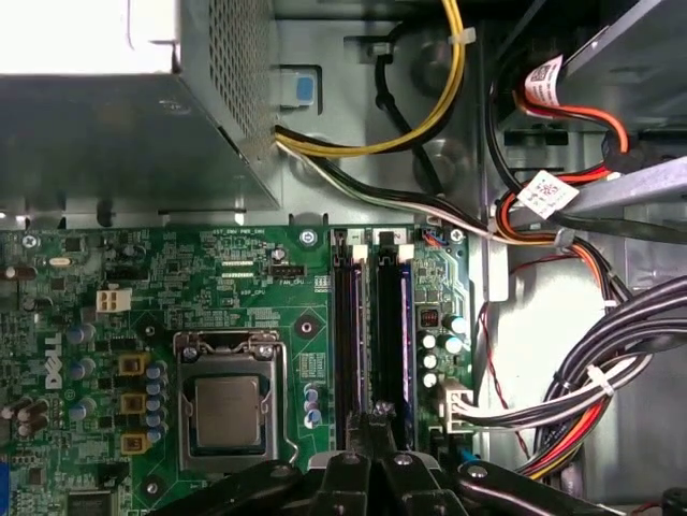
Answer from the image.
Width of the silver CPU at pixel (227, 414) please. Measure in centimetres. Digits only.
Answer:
3.0
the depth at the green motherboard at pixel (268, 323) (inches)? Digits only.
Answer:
8.1
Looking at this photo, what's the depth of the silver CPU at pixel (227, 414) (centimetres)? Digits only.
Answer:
19.8
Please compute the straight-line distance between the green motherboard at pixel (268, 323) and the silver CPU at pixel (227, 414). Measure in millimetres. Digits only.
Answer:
46
